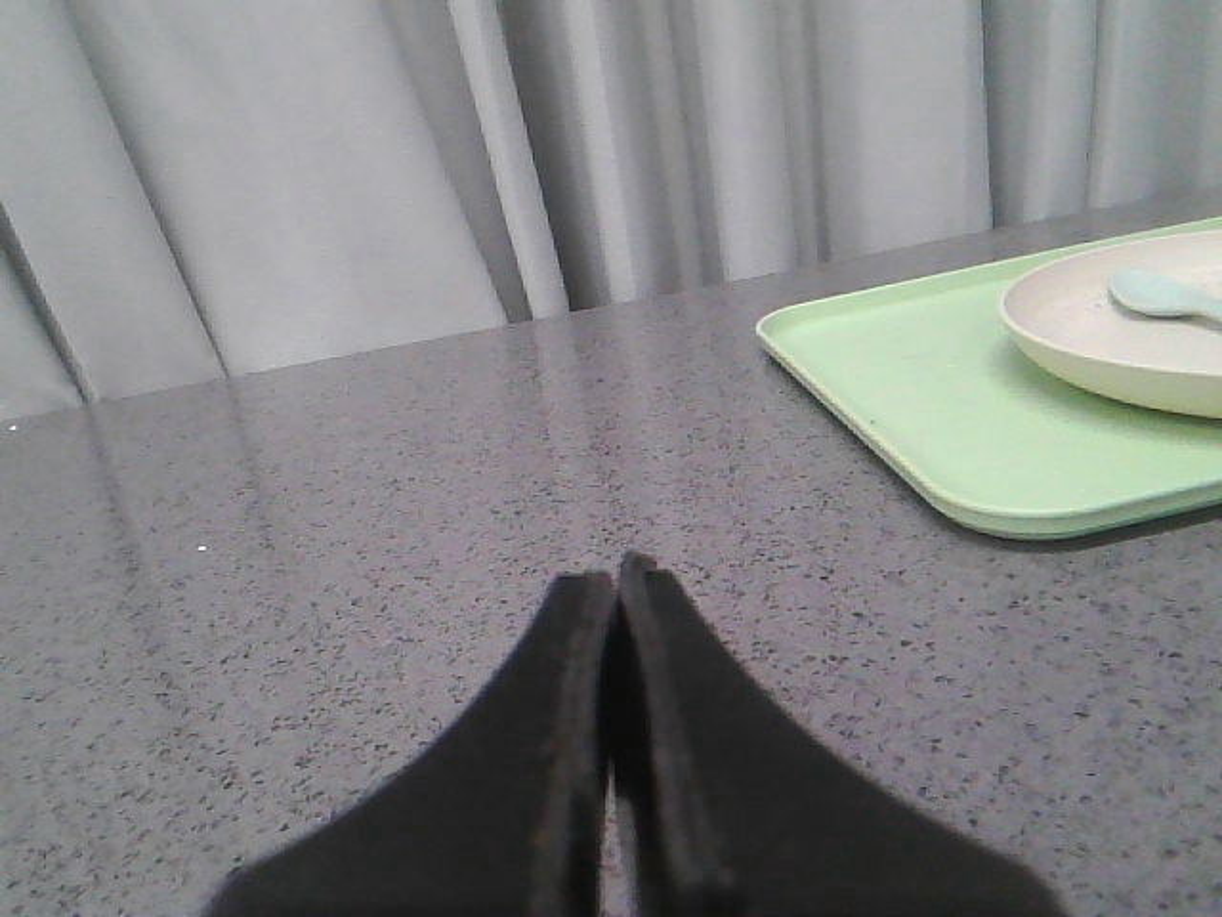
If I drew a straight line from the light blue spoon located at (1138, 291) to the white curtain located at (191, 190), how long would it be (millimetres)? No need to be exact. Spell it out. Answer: five hundred forty-two millimetres
